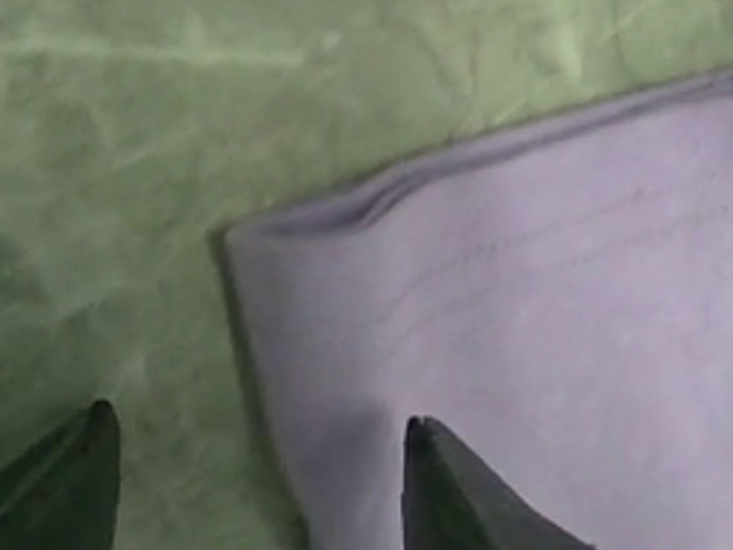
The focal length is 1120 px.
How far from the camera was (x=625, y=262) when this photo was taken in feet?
0.609

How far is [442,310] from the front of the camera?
6.76 inches

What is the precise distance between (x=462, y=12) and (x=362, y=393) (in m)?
0.057

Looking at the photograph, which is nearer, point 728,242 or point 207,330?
point 207,330

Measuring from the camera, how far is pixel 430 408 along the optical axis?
174mm

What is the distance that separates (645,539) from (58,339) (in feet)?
0.378

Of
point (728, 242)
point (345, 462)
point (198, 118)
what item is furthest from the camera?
point (728, 242)

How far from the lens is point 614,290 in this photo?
186 millimetres

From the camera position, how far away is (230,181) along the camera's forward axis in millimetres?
151

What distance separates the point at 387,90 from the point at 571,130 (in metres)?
0.033

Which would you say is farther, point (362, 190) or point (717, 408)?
point (717, 408)

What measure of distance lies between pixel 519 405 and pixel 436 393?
0.017 meters

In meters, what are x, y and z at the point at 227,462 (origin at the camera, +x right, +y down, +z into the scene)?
(-0.020, 0.027, 0.160)

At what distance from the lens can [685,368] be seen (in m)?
0.199

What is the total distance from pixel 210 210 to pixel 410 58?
36 millimetres

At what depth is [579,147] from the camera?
0.177 m

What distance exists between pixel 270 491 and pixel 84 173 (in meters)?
0.055

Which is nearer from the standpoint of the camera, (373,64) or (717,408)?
(373,64)

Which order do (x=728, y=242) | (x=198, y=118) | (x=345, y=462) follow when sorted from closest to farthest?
1. (x=198, y=118)
2. (x=345, y=462)
3. (x=728, y=242)

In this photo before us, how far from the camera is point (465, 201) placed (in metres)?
0.169

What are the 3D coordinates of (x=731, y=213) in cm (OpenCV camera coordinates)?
(6.2, -1.0, 19.5)

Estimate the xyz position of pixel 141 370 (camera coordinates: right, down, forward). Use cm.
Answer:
(-3.1, 1.3, 15.1)

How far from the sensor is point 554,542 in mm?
101
